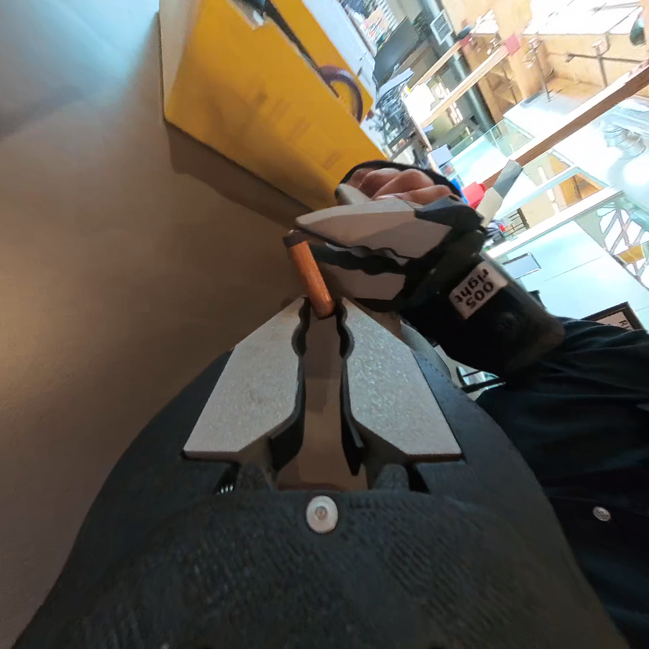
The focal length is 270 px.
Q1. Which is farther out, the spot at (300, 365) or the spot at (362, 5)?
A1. Comparing the spot at (362, 5) and the spot at (300, 365), the more distant object is the spot at (362, 5).

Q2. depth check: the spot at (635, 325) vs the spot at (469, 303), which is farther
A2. Out of the spot at (635, 325) and the spot at (469, 303), the one further from the camera is the spot at (635, 325).

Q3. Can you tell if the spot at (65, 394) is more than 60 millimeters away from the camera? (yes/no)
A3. Yes

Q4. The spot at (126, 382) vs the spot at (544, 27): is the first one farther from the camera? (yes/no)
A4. No

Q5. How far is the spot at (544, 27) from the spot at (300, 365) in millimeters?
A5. The Euclidean distance from the spot at (544, 27) to the spot at (300, 365) measures 7505 millimeters.

